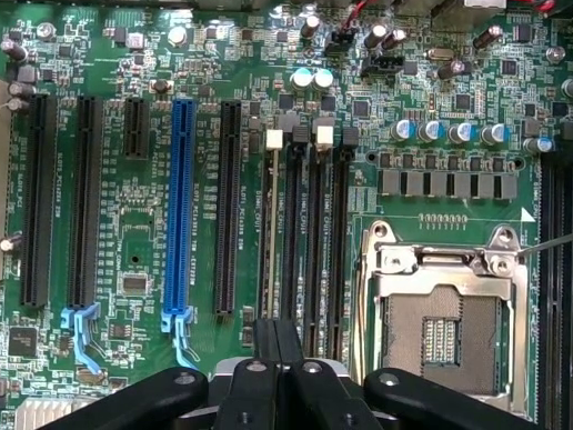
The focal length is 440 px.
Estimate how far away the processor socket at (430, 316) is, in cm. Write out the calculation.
True size ≈ 7.6 cm
Opposite edges: (357, 315), (526, 319)
Size in pixels = √((526 - 357)² + (319 - 315)²) = 169 px
Distance = focal length × true size / size in pixels = 440 × 7.6 / 169 = 19.8 cm
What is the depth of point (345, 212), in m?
0.19
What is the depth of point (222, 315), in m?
0.18
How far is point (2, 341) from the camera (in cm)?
18.9
